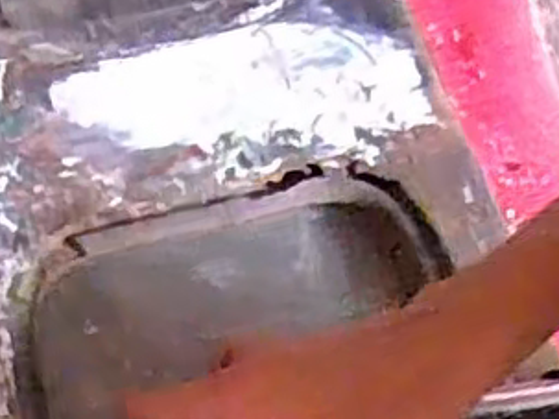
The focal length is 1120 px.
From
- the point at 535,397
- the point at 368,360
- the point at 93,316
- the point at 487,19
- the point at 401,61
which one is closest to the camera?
the point at 368,360

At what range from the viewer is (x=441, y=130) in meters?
0.736

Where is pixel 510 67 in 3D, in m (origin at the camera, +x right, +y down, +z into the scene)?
(0.171, -0.106, 0.853)

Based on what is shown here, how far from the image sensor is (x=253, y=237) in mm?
713

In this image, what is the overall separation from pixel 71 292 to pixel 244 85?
18.9cm

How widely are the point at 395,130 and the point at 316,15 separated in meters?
0.111

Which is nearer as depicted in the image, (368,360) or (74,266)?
(368,360)

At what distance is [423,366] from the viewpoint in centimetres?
42.0

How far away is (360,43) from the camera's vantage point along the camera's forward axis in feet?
2.525

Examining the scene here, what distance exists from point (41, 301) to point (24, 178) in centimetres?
8.8

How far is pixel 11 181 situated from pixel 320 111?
0.208 m

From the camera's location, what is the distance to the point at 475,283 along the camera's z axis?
449 mm

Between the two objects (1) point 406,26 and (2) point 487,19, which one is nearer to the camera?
(1) point 406,26

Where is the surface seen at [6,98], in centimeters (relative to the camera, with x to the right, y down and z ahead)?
(-18.8, -7.6, 75.7)

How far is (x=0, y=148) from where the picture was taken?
728 millimetres

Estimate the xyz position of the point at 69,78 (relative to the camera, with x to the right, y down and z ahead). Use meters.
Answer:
(-0.146, -0.091, 0.765)

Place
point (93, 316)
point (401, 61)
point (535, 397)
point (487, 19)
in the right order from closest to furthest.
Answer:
point (535, 397), point (93, 316), point (401, 61), point (487, 19)

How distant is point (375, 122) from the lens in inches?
29.13

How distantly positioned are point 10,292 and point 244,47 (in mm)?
240

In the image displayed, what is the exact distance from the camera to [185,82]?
0.763 meters

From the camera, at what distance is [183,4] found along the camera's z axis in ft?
2.625

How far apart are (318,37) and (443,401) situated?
41.0cm
